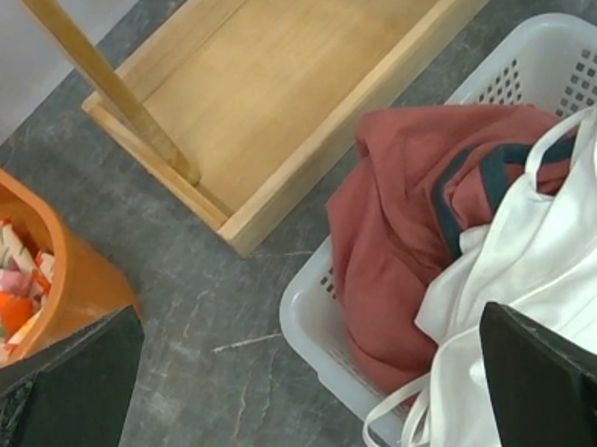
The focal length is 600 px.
Q1. Pulling the basket at (562, 66) to centre it in the picture: is the leading edge its left or right side?
[A] left
[B] right
A1. [A] left

Q2. Suppose you stand behind the camera facing the same way. Which shoulder, right or left, is the basket at (562, 66) farther from?
[A] left
[B] right
A2. [A] left

